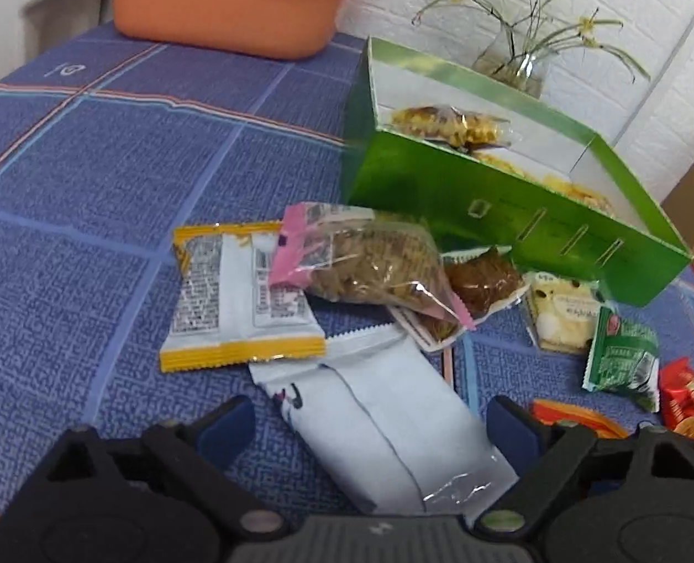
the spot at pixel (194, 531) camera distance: 5.3 cm
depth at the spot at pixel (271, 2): 33.9 cm
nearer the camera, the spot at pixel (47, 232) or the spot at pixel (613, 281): The spot at pixel (47, 232)
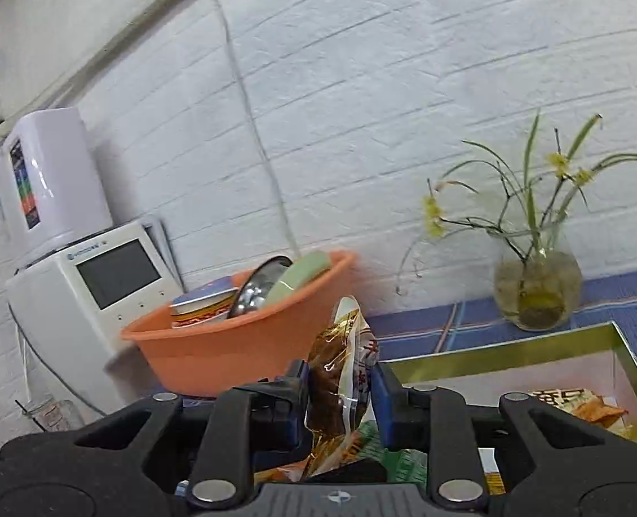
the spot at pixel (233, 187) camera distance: 71.2 cm
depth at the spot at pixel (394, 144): 56.5 cm
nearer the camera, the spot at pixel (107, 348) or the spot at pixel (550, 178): The spot at pixel (550, 178)
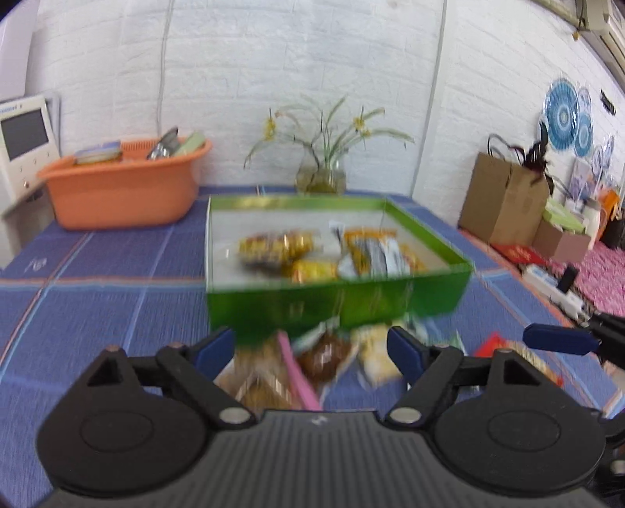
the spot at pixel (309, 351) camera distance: 22.6 cm
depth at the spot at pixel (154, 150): 36.4 cm
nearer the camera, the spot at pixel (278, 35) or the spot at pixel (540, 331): The spot at pixel (540, 331)
